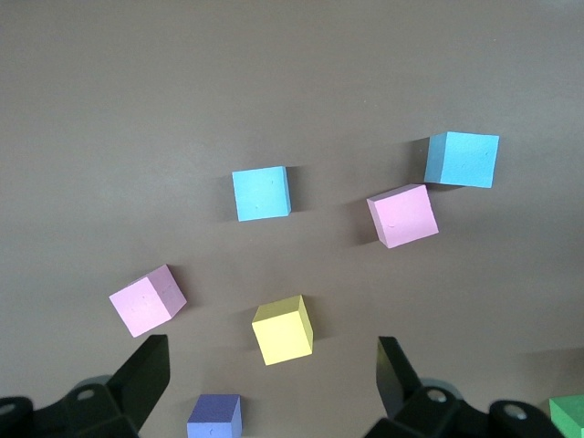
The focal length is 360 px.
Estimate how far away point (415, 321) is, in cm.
49.6
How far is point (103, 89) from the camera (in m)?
0.469
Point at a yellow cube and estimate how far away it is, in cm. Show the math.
Pixel: (282, 328)
Edges: (275, 302), (291, 358)
Apparent size = √((291 - 275)² + (358 - 302)²) = 58 px
True size ≈ 7.6 cm
Distance = focal length · true size / apparent size = 360 · 7.6 / 58 = 47.2 cm
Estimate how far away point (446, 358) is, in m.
0.502
